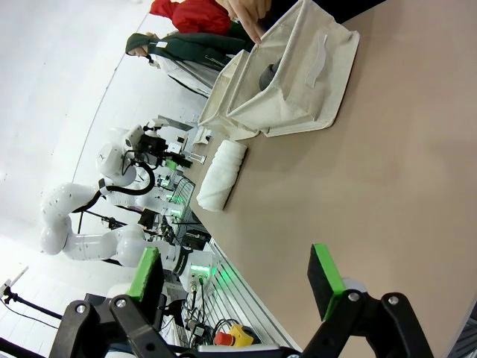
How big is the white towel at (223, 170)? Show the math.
Physical size ≈ 20.7 cm
Edges: (206, 209), (236, 142)
Size in the image = √((236 - 206)² + (209 - 142)²) = 73 px
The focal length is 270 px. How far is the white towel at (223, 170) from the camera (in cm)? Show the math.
Distance from the camera = focal length · physical size / size in the image = 270 · 20.7 / 73 = 76.6 cm
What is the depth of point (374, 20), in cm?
39.5
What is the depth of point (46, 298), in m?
2.85
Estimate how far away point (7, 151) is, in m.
3.43
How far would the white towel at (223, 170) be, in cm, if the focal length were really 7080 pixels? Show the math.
Distance from the camera = focal length · physical size / size in the image = 7080 · 20.7 / 73 = 2007.6 cm
